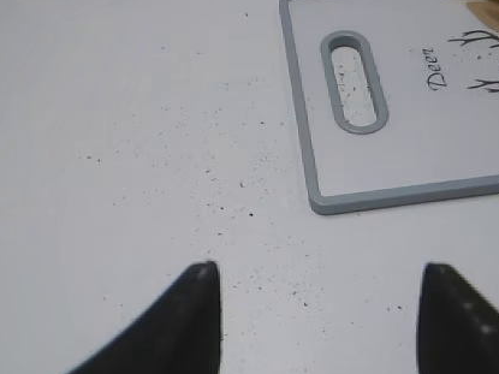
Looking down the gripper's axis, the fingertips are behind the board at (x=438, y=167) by 273 mm.
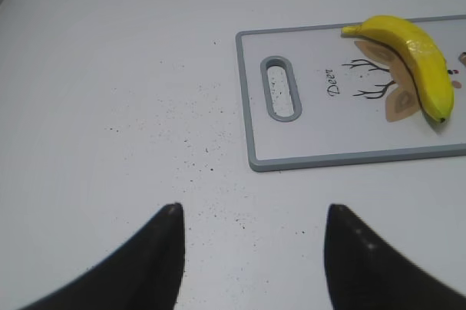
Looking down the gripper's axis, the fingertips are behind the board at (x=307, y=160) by 257 mm.
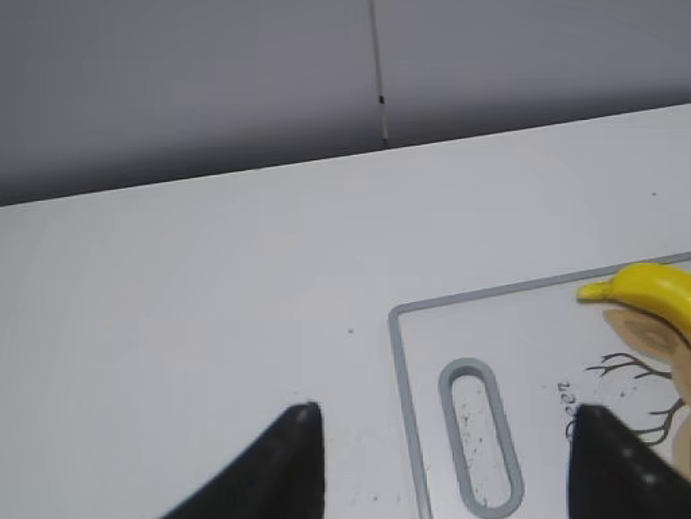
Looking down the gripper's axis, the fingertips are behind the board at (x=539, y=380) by 306 mm.
